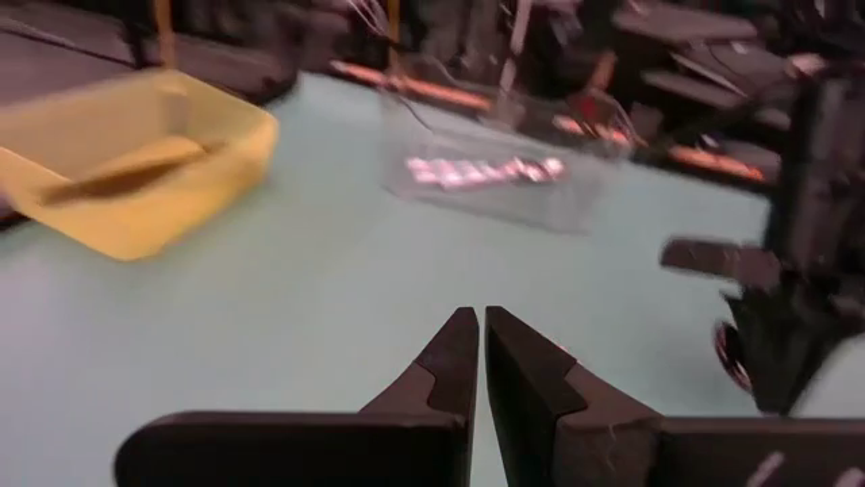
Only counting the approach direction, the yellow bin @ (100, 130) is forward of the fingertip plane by 29.5 cm.
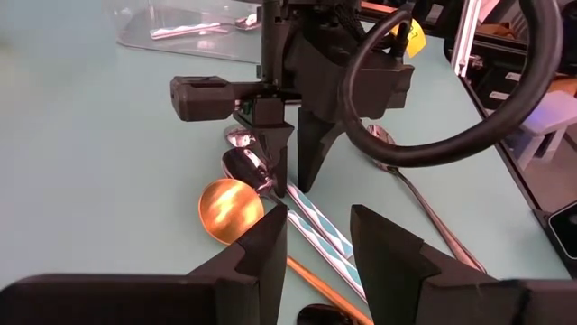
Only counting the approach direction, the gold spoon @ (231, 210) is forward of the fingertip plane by 9.0 cm.
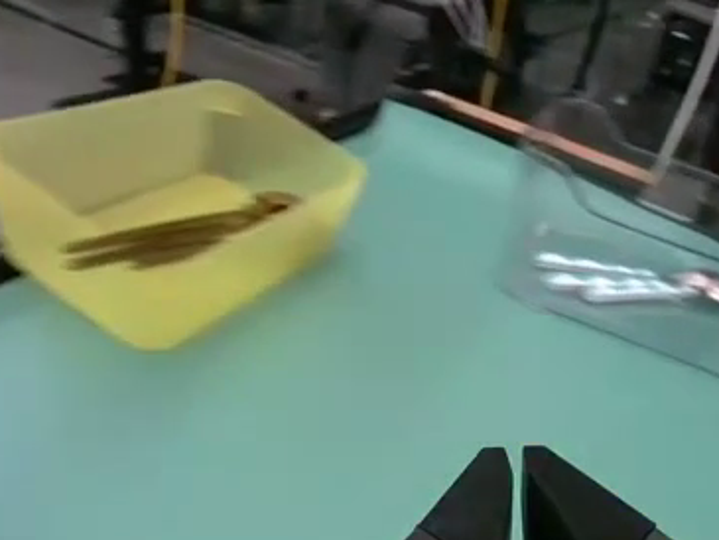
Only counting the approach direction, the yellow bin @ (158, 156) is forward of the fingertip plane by 33.9 cm.
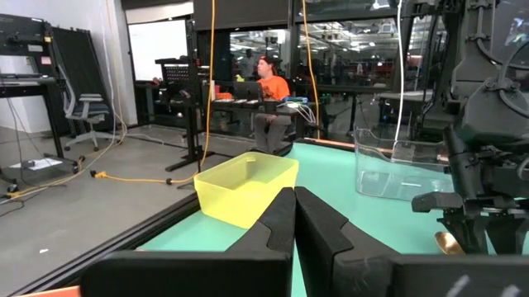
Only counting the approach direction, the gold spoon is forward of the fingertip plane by 20.5 cm.
